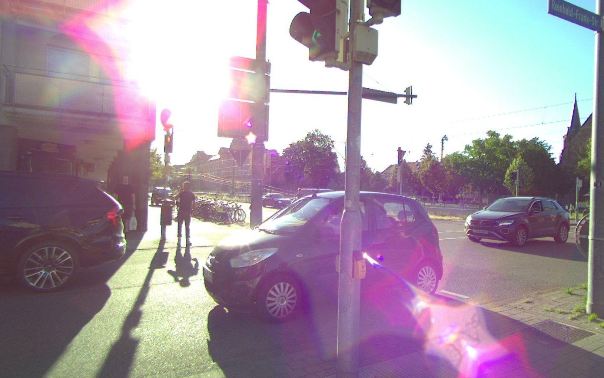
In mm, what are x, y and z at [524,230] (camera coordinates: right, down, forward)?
(7314, 1317, 11761)

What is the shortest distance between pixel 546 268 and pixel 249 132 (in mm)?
11083

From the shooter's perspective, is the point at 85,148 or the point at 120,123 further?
the point at 85,148

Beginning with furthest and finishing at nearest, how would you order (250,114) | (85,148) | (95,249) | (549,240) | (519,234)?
(85,148) > (250,114) > (549,240) > (519,234) > (95,249)

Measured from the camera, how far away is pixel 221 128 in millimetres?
14671

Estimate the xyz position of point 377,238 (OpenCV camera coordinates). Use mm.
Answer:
(1031, 655, 4969)

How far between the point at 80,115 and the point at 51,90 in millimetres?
946

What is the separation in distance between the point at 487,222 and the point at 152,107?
1193 centimetres

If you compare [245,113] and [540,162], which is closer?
[245,113]

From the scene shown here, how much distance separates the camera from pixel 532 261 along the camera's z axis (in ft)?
27.6

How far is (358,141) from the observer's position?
2.65 meters

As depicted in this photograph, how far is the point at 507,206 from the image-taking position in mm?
13633

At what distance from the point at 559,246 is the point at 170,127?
12.5m

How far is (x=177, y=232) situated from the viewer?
11.1 m

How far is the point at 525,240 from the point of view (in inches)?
453

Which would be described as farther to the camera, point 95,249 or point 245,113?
point 245,113

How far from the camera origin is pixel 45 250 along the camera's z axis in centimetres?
566

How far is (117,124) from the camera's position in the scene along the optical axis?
11923mm

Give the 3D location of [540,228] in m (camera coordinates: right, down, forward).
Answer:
(8.06, 1.28, 12.10)

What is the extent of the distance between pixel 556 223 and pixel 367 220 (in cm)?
1090

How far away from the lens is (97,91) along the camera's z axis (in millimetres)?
11141

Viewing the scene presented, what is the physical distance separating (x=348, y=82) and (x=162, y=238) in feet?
32.7

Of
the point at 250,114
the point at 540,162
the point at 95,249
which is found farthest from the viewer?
the point at 540,162
